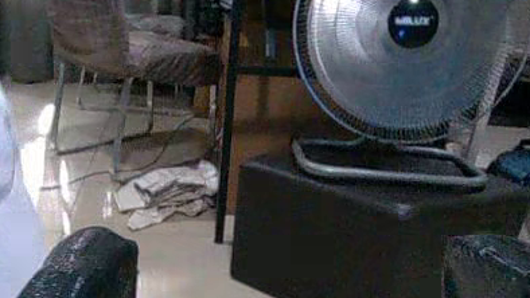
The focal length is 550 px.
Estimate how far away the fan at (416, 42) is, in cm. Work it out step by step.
Real size ≈ 43.5 cm
Endpoints: (294, 34), (527, 51)
Apparent size = √((527 − 294)² + (51 − 34)²) = 234 px
Depth = focal length × real size / apparent size = 550 × 43.5 / 234 = 102.2 cm
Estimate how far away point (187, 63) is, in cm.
166.7
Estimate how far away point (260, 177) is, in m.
1.103
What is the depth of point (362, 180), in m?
1.044
